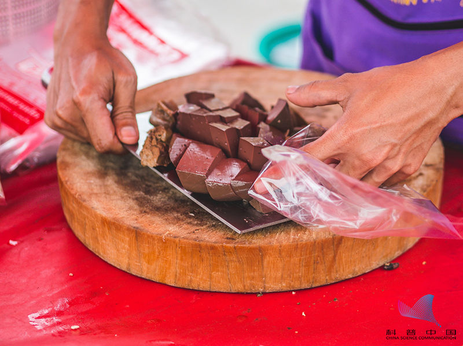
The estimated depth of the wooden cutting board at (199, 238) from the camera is 26.0 inches.
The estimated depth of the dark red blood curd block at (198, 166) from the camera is 27.0 inches.
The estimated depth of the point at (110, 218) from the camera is 27.0 inches.
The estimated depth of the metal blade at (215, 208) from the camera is 26.7 inches.
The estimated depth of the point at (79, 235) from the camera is 28.9 inches.
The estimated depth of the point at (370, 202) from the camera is 25.5 inches.
